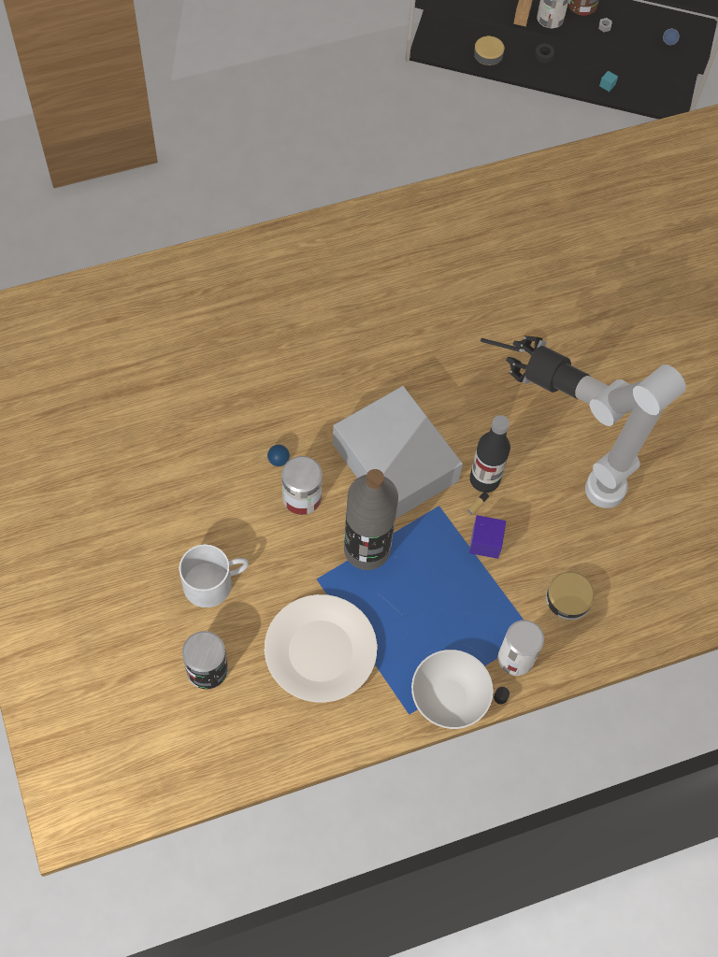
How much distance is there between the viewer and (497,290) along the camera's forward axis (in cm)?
281.2

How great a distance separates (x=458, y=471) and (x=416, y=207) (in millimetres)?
653

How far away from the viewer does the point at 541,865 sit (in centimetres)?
231.4

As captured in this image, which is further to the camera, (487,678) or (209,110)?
(209,110)

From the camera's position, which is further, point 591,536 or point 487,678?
point 591,536

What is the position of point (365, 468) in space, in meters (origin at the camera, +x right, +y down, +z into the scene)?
(0.011, -0.018, 2.536)

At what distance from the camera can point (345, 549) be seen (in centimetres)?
251.8

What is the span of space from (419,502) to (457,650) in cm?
31.3

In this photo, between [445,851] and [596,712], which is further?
[596,712]

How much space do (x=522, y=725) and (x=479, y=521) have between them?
76.3cm

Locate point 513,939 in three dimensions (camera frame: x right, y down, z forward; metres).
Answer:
(0.329, 0.982, 2.892)

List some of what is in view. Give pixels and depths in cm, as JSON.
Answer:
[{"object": "block", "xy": [487, 536], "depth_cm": 250.9}, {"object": "mug", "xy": [208, 575], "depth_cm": 251.2}]

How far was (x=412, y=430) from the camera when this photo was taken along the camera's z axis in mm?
2573

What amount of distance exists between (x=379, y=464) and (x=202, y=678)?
0.52 m

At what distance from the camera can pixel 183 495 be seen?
2584mm

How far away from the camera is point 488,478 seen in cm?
255.6

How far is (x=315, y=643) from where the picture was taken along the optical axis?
246.3 centimetres

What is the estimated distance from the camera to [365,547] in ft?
7.99
